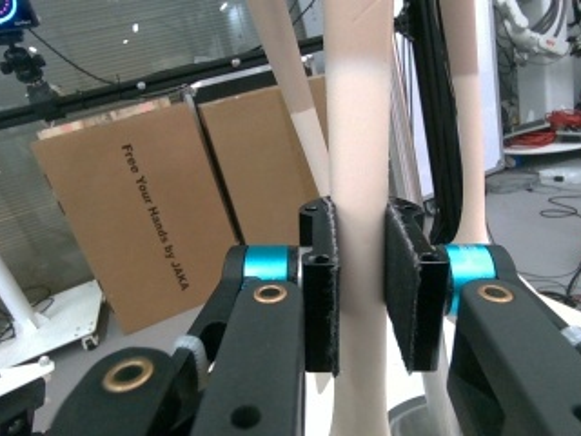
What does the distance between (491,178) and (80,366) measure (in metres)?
2.428

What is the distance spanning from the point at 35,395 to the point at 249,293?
26.8 cm

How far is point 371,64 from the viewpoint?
0.277ft

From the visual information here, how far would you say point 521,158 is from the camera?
2489mm

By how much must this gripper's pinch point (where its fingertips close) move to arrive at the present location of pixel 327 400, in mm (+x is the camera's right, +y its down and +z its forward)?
(20, 173, 273)

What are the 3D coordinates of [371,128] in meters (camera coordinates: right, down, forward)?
(0.018, -0.020, 0.089)

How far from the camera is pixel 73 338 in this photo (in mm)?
1824

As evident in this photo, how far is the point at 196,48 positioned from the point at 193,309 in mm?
1602

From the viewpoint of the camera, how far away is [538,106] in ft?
8.209

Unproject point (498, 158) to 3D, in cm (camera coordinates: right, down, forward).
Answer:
(128.9, -36.6, 234.8)

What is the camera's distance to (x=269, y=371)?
5.1 centimetres

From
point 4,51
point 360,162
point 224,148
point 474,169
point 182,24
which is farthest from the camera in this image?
point 182,24

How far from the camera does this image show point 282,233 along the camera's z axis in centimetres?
194.5

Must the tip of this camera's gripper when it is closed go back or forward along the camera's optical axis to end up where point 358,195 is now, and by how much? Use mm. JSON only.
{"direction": "back", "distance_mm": 18}

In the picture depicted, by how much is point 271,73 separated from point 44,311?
1.726m

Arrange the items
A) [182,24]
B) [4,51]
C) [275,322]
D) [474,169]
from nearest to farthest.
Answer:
[275,322] → [474,169] → [4,51] → [182,24]

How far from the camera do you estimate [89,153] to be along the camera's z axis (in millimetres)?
1623

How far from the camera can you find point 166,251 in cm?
182.1

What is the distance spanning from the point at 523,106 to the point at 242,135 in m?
2.024

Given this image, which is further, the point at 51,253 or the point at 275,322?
the point at 51,253

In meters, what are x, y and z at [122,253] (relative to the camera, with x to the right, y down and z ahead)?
(-0.727, 0.154, 1.769)

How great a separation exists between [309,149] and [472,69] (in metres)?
0.097

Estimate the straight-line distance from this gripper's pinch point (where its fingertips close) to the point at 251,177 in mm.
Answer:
1750

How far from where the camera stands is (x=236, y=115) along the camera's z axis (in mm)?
1767

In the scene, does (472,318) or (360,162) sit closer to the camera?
(472,318)

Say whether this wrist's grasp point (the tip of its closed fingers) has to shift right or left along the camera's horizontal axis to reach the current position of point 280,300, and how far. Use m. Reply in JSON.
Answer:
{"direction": "left", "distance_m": 0.018}
